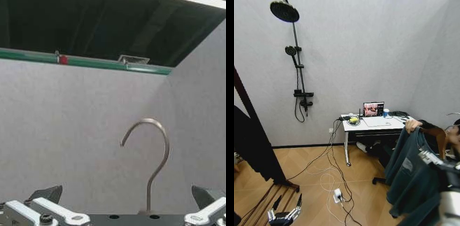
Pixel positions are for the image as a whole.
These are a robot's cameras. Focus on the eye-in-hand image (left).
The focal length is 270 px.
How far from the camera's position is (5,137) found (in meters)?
1.476

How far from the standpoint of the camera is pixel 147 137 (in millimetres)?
1765

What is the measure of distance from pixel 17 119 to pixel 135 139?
0.710 m

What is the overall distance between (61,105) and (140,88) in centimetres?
55.7

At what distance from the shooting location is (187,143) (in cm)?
173.4

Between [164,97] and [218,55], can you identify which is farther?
[164,97]

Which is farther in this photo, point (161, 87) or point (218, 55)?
point (161, 87)

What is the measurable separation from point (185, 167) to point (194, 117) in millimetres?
334

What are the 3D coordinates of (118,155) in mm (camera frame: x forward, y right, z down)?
(1652, 31, 259)

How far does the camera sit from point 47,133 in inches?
61.49

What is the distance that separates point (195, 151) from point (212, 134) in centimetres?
18.3

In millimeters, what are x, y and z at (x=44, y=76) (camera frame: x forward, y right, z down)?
(1685, -415, -220)

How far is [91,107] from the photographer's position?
1713mm

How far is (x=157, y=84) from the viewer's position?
194.8 centimetres

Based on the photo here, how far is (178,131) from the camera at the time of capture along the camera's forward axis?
1833 mm

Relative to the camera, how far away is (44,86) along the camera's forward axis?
165.9cm

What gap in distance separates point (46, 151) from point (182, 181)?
867 mm

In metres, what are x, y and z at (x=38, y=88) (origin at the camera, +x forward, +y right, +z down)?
(1.645, -0.444, -0.145)

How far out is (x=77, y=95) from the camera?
1713mm

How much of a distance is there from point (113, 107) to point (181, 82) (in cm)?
49.2

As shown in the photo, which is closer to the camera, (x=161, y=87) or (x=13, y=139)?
(x=13, y=139)
